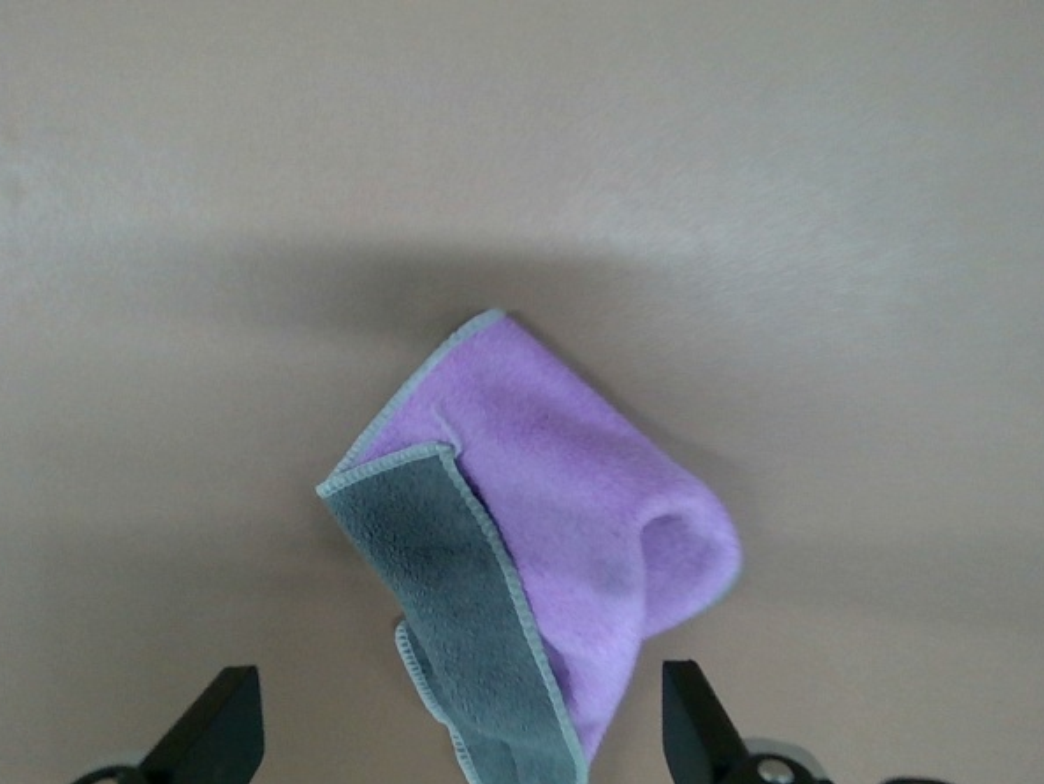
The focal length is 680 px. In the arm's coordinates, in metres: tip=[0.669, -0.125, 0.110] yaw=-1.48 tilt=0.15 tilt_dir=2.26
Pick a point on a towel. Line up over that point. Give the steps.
Towel: pixel (533, 589)
Spot straight below the gripper: (508, 539)
Error right in the image ~ 0.009 m
Error up in the image ~ -0.018 m
Image right, in the arm's axes = (cos(yaw), sin(yaw)) = (cos(-1.48), sin(-1.48)) = (0.091, -0.996)
Image up, in the arm's axes = (-sin(yaw), cos(yaw)) = (0.996, 0.091)
Move = error right * image right + error up * image up = 0.009 * (0.091, -0.996) + (-0.018) * (0.996, 0.091) = (-0.017, -0.011) m
New position = tip + move = (0.669, -0.125) + (-0.017, -0.011) = (0.652, -0.136) m
Length of the move = sqrt((-0.017)**2 + (-0.011)**2) = 0.02025 m
Lined up to begin with (within 0.02 m)? 0.02025 >= 0.02, so no
